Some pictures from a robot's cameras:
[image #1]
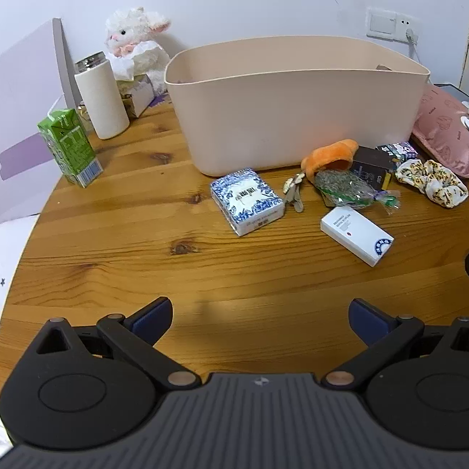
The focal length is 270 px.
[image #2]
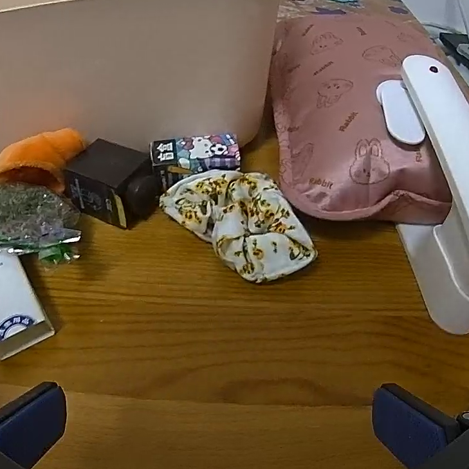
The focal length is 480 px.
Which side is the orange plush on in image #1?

right

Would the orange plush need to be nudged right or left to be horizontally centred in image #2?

right

